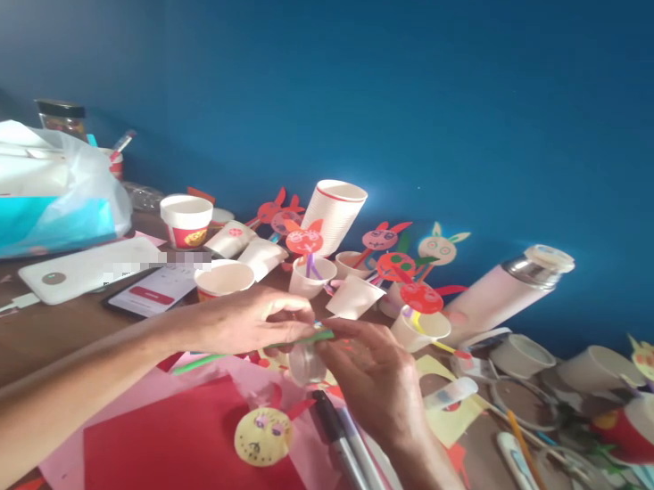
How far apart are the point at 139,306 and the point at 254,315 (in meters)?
0.22

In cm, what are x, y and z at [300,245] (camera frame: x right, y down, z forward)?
(-4.1, 0.1, 41.8)

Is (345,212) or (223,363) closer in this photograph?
(223,363)

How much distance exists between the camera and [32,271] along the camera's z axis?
1.049 ft

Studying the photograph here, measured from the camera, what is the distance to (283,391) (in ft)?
1.04

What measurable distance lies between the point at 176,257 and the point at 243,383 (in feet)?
0.92

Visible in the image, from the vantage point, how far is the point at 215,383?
0.30m

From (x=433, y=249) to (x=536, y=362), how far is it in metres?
0.25

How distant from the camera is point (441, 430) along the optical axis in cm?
33.0

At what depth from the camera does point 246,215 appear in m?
0.54

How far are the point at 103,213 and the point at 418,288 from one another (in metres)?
0.47

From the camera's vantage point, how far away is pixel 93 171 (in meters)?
0.37

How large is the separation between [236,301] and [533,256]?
1.062 ft

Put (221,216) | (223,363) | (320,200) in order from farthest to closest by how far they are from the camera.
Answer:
(221,216), (320,200), (223,363)

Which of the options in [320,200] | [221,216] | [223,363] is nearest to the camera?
[223,363]

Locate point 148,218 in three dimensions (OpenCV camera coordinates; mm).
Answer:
(-352, -71, 535)

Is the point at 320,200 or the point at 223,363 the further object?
the point at 320,200

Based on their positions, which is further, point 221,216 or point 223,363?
point 221,216

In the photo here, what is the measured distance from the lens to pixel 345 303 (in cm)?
40.7

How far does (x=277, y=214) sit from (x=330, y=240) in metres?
0.12

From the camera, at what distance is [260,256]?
428 millimetres

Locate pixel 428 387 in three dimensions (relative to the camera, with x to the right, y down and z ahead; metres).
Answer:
(0.135, 0.251, 0.384)

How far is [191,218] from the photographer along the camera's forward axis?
1.428ft
